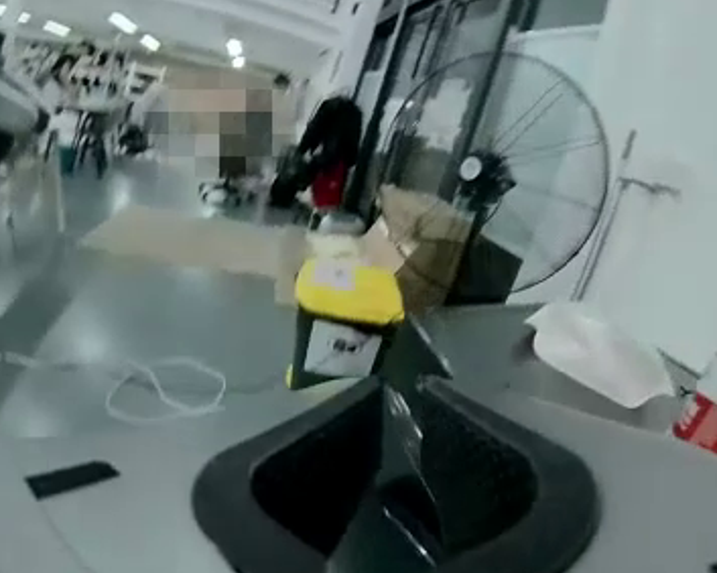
the crumpled white bag at 596,350 depth: 31 centimeters
closer: the surface at 128,202 or the surface at 348,338: The surface at 348,338
camera-to-surface at 141,376 distance: 116 centimeters
